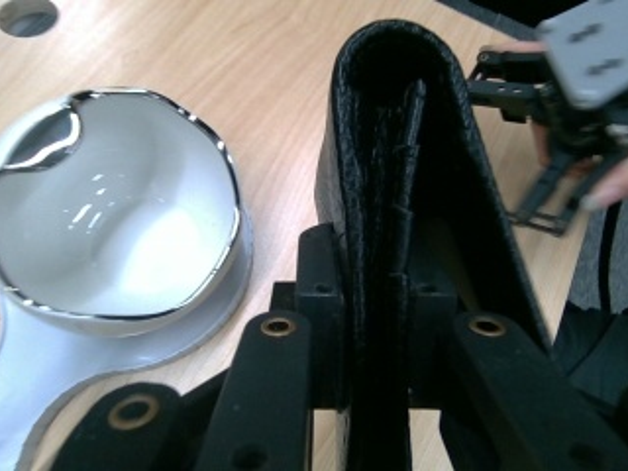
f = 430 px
**Need the farther of the spot at pixel (x=526, y=69) and the spot at pixel (x=89, y=122) from the camera.**
The spot at pixel (x=526, y=69).

**quick check: the spot at pixel (x=234, y=103) or the white dish at (x=108, y=201) closer to cam?**
The white dish at (x=108, y=201).

**How far away does the spot at pixel (x=12, y=369) sit from the point where this was shot, in mm?**
252 mm.

